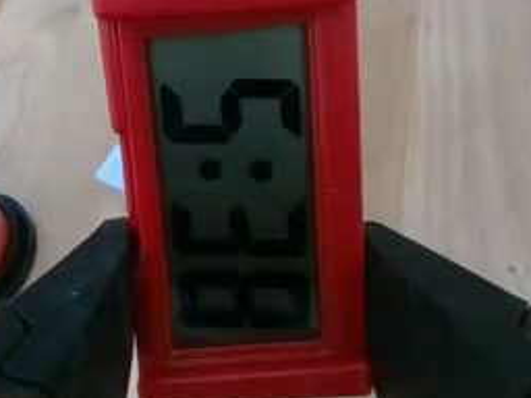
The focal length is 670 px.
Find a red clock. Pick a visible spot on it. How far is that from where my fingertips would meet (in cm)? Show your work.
Where the fingertips would meet: at (239, 245), depth ~ 11.0 cm
Red clock: at (229, 46), depth ~ 8.5 cm
Forward = object depth - fingertip depth = 8.5 - 11.0 = -2.5 cm
Right of the fingertips ~ -0.4 cm
Down from the fingertips ~ -2.9 cm
Straight-line distance = sqrt(forward**2 + right**2 + down**2) = sqrt((-2.5)**2 + (-0.4)**2 + (-2.9)**2) = 3.8 cm
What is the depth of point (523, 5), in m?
0.200
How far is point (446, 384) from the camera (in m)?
0.074
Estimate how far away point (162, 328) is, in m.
0.094
